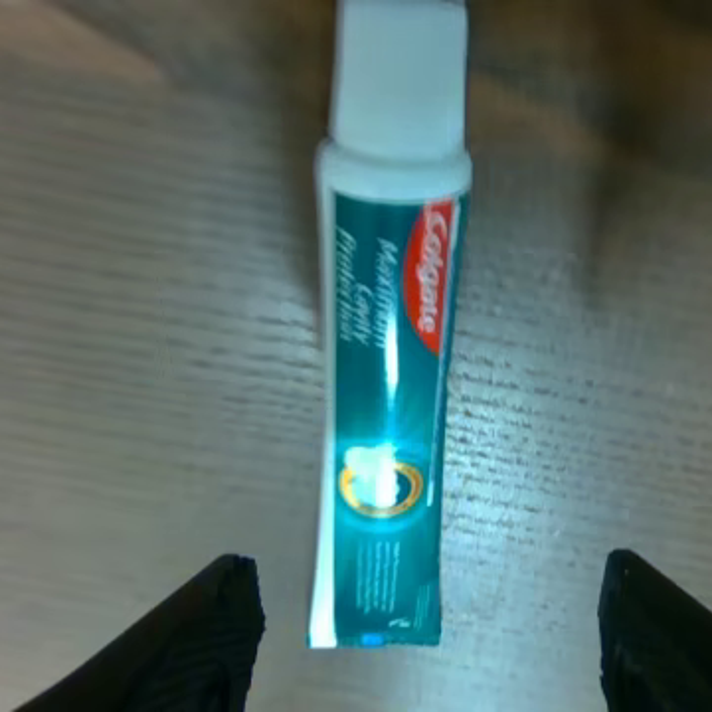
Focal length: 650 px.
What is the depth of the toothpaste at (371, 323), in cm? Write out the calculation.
Physical size ≈ 2.0 cm
Edges: (322, 323), (452, 325)
Size in the image = √((452 - 322)² + (325 - 323)²) = 130 px
Distance = focal length × physical size / size in the image = 650 × 2.0 / 130 = 10.0 cm
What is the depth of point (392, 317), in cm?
9.4
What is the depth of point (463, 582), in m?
0.155
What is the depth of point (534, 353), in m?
0.122
